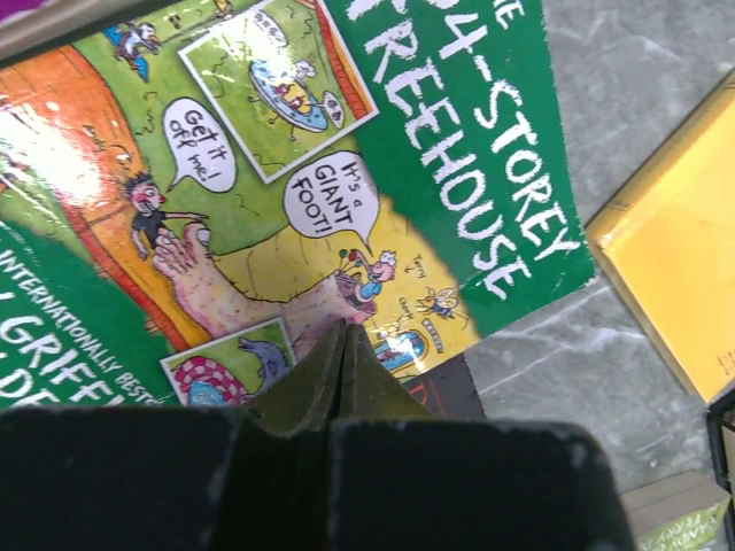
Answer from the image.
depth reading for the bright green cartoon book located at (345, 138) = 135 millimetres.
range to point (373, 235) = 148 millimetres.
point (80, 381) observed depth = 143 millimetres.
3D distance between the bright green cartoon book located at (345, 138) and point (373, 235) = 32 millimetres.
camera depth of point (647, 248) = 196 millimetres.
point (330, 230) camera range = 144 millimetres.
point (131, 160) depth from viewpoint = 125 millimetres.
